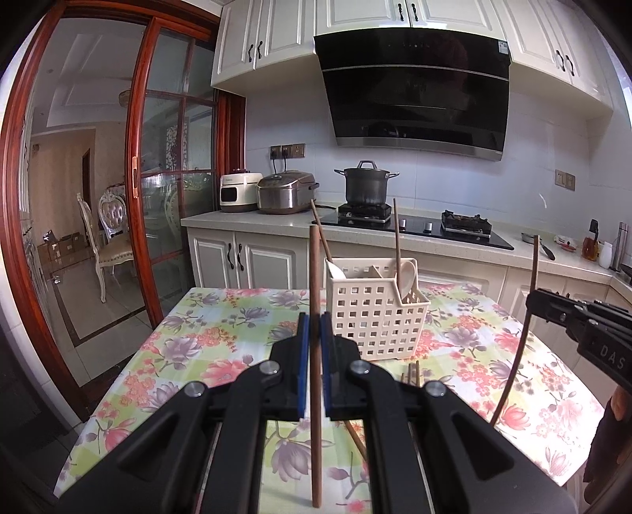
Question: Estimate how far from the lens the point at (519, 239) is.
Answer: 82.0 cm

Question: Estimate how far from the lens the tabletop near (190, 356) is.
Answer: 35.1 cm

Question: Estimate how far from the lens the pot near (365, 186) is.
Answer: 98.6 cm

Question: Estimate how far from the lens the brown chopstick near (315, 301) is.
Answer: 14.0 cm

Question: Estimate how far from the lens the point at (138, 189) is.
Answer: 100.2 cm

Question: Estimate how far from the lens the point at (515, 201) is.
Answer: 97.8 cm

